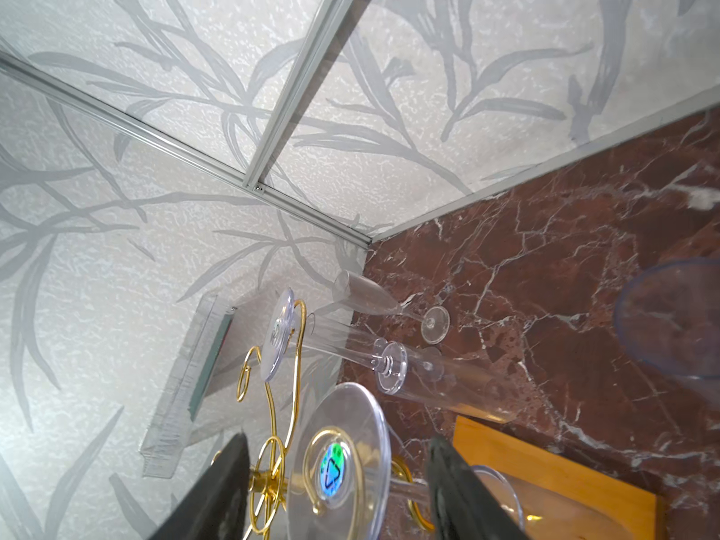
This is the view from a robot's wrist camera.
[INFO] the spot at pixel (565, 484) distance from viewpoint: 33 cm.
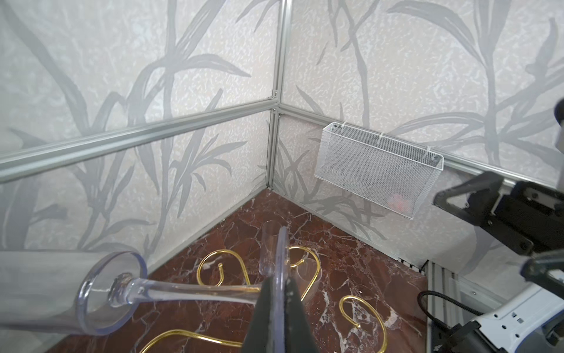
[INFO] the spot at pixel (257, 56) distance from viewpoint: 68 cm.
